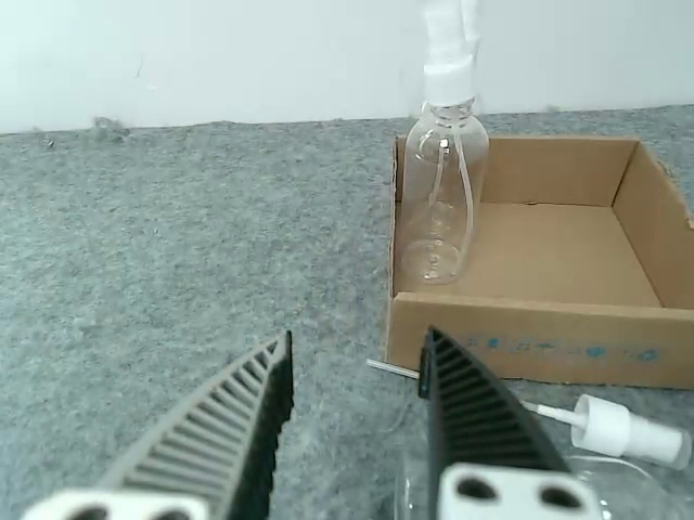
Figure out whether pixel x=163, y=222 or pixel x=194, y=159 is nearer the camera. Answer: Pixel x=163, y=222
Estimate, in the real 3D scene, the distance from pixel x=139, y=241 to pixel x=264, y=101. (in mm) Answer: Approximately 243 mm
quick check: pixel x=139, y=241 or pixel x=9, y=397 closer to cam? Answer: Pixel x=9, y=397
